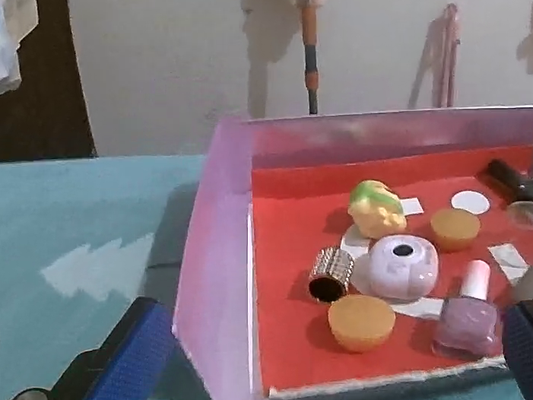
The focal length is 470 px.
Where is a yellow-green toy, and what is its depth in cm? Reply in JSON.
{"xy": [376, 207], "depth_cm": 32.8}
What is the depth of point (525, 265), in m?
0.31
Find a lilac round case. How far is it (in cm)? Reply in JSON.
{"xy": [403, 265], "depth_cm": 28.3}
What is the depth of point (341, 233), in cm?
35.1
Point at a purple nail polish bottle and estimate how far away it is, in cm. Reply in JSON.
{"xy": [463, 323], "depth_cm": 24.5}
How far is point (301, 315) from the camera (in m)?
0.28
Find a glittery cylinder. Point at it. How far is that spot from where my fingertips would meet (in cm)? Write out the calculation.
Where the fingertips would meet: at (332, 299), depth ≈ 13.1 cm
Glittery cylinder: at (329, 274), depth ≈ 27.7 cm
Ahead = object depth − fingertip depth = 27.7 − 13.1 = 14.6 cm
Right of the fingertips ≈ -0.2 cm
Down from the fingertips ≈ 2.3 cm
Straight-line distance = √(ahead² + right² + down²) = √(14.6² + (-0.2)² + 2.3²) = 14.8 cm
